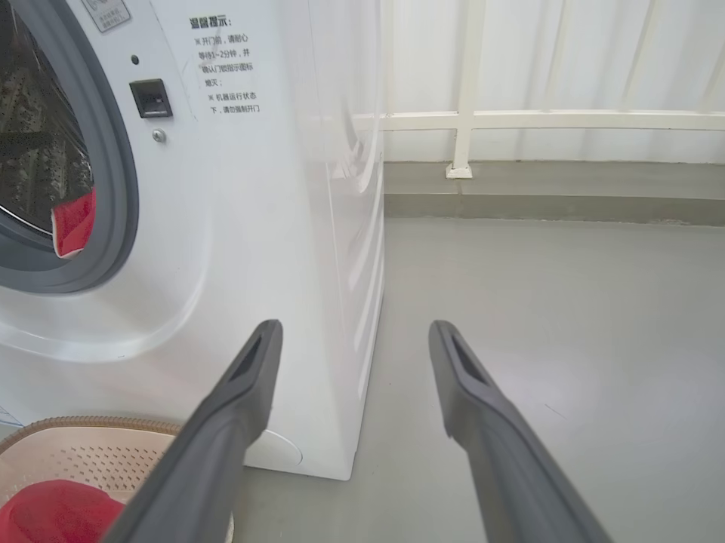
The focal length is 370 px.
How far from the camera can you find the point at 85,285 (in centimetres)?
33.4

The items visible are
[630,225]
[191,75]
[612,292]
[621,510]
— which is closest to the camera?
[191,75]

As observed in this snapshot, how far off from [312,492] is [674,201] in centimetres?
111.3

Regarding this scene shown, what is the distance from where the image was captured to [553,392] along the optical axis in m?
0.59

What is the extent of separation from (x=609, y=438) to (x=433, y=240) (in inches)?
24.18

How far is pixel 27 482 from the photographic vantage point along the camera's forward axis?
0.39m

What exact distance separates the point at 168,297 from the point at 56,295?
139 mm

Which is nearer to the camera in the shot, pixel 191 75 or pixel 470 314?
pixel 191 75

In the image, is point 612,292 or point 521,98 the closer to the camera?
point 612,292

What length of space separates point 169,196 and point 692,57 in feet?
4.25

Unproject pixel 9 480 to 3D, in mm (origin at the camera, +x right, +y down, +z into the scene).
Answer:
(-416, 244, 378)

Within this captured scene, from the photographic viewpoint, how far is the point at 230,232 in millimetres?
255

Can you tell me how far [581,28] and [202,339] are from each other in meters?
1.16

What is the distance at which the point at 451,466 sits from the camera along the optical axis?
1.613 ft

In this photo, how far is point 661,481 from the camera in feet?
1.51

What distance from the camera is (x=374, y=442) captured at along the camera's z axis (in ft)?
1.72

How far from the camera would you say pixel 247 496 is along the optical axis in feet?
1.50

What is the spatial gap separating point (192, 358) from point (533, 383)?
52.9cm

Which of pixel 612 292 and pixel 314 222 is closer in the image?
pixel 314 222

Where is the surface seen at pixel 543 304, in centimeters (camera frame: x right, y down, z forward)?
(37.0, 6.9, 77.8)

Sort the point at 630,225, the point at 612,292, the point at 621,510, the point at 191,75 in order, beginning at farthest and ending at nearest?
the point at 630,225 → the point at 612,292 → the point at 621,510 → the point at 191,75

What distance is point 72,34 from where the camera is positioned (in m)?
0.21

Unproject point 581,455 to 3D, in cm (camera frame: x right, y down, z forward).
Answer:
(30.0, 25.2, 49.7)
